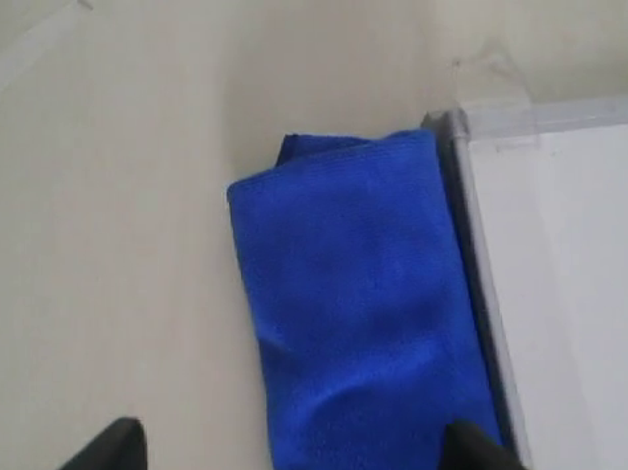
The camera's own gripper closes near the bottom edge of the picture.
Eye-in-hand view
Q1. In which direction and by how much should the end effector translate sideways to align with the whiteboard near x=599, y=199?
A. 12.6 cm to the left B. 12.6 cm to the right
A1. B

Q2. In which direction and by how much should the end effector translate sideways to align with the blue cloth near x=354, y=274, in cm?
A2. 2.0 cm to the right.

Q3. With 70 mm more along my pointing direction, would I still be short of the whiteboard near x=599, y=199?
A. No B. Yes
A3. B

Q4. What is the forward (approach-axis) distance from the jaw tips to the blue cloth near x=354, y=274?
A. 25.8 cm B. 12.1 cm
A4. B

